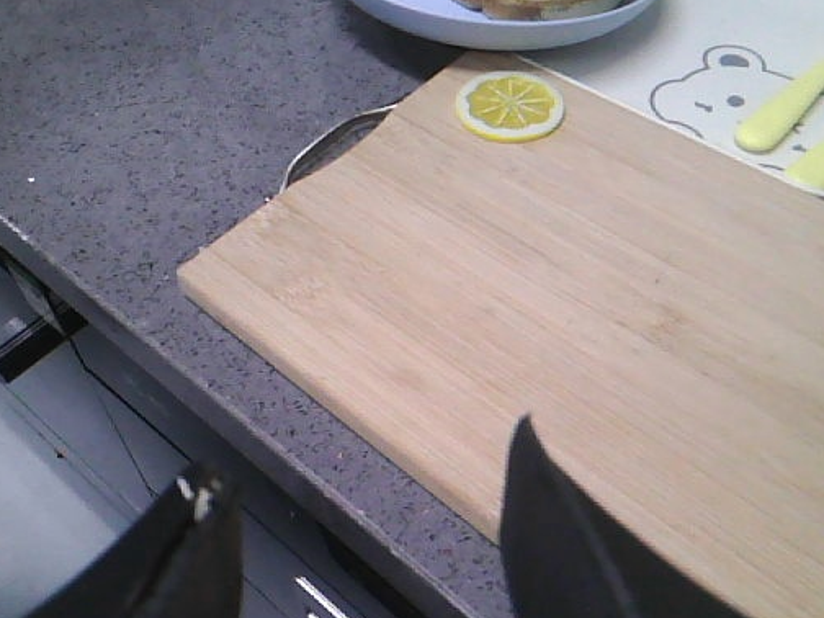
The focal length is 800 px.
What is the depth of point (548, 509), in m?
0.094
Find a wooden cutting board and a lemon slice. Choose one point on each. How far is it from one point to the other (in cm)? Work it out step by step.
Wooden cutting board: pixel (607, 280), depth ≈ 36.5 cm
Lemon slice: pixel (506, 105), depth ≈ 43.9 cm
Offset across the image ≈ 10.1 cm
Depth offset = 43.9 − 36.5 = 7.4 cm
Straight-line distance = √(offset across the image² + depth offset²) = √(10.1² + 7.4²) = 12.5 cm
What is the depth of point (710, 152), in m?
0.415
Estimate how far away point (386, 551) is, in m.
0.312
